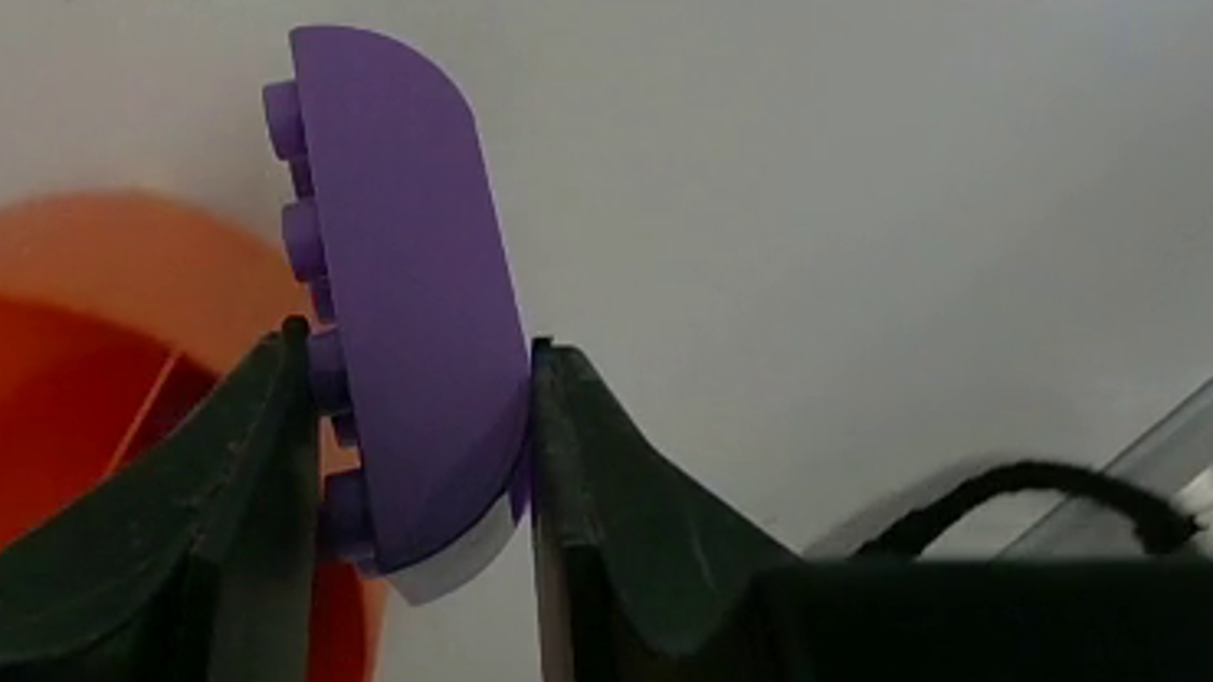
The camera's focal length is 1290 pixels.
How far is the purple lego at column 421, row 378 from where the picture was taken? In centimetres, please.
13.4 cm
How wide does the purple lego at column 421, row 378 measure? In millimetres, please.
20 mm
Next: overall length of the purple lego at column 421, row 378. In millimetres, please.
62 mm
